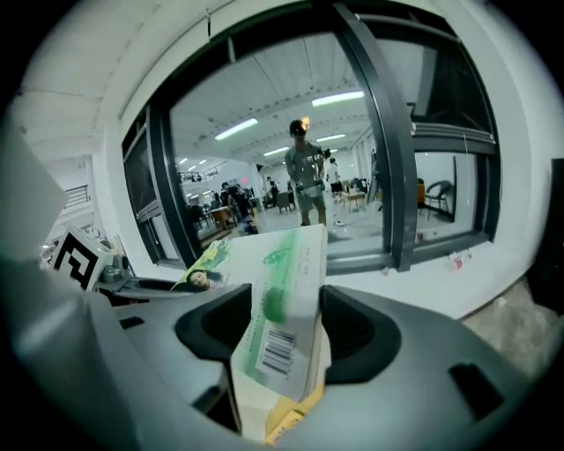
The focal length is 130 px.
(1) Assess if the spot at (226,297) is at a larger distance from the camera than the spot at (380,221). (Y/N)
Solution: N
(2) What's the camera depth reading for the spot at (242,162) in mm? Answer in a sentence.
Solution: It's roughly 4606mm from the lens.
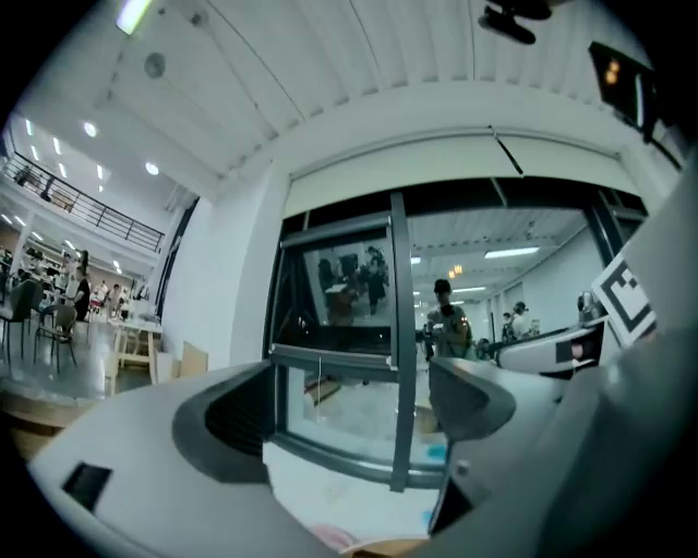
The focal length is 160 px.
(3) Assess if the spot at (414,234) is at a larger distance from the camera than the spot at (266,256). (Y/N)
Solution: Y
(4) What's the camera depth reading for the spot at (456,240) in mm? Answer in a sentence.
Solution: It's roughly 2752mm from the lens.
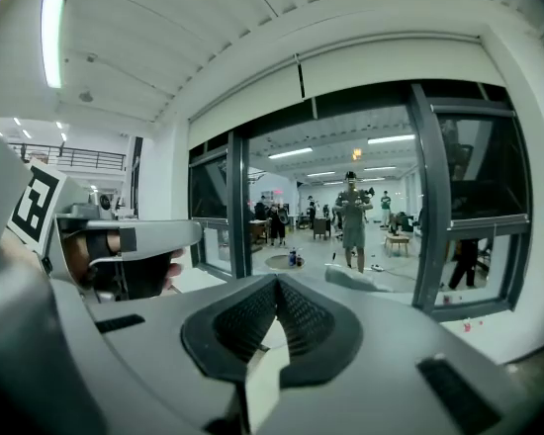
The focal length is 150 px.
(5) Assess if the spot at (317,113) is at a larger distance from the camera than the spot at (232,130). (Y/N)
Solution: N
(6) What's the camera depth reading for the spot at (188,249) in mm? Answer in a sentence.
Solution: It's roughly 1930mm from the lens.
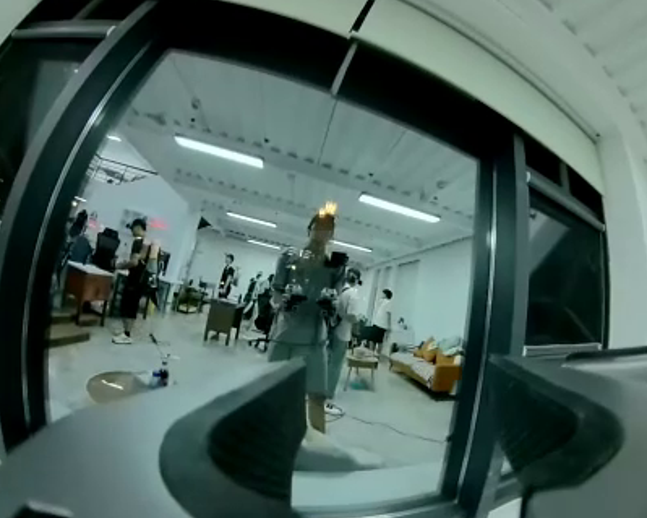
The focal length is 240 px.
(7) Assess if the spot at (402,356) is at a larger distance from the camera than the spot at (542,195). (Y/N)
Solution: Y
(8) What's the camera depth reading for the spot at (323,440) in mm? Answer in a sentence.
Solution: It's roughly 1109mm from the lens.
